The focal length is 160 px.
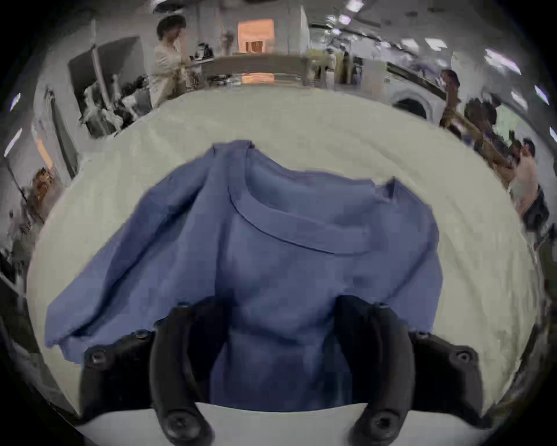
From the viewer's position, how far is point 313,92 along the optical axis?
33.9 centimetres

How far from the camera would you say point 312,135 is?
17.2cm

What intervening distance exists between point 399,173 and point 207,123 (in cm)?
26.3

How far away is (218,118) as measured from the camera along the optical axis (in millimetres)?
212

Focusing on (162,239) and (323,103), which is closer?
(162,239)

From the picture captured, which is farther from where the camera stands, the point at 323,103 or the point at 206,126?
the point at 323,103

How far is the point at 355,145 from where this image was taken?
0.539 feet

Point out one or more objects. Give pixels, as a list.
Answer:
- blue short-sleeved shirt [301,240]

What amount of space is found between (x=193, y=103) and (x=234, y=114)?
0.211 metres

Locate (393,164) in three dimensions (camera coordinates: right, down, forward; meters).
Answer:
(0.130, -0.067, 0.150)

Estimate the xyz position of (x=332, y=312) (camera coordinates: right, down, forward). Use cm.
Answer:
(4.3, 7.2, 11.7)

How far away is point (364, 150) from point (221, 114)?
22.4 centimetres

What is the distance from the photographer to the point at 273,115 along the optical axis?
21.0cm

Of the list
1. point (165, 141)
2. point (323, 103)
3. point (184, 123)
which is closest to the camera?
point (165, 141)

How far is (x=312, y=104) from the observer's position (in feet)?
0.830

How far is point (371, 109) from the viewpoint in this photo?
0.283 m

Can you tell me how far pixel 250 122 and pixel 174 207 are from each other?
0.473 ft

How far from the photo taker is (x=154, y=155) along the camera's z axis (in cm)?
16.5
